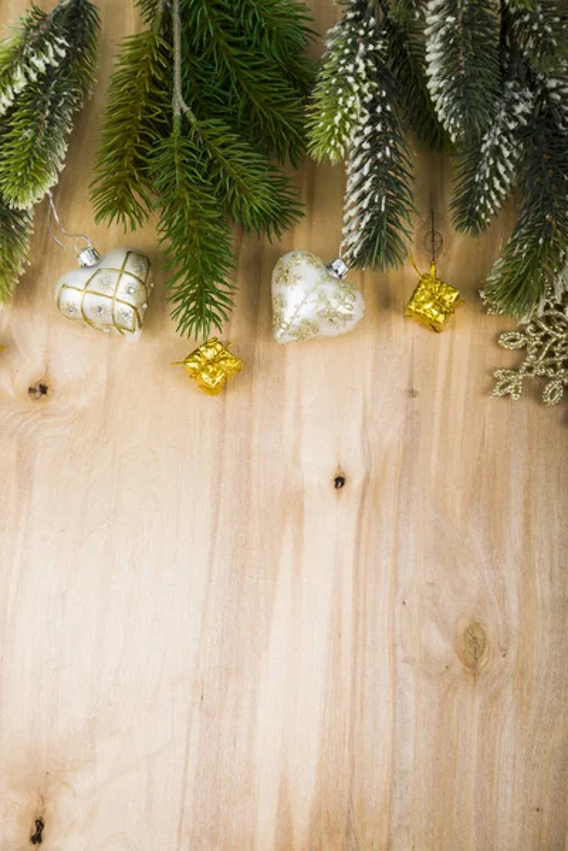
The longest measurement of the knot in wood located at (473, 646) is around 0.029 metres.
The true width of the pine branch located at (134, 126) is 0.037 metres.
distance from the knot in wood located at (473, 646) to the yellow gift box ornament located at (432, 299) is roughly 0.211 metres
The camera is separated from the yellow gift box ornament located at (432, 299) by 0.807 metres.
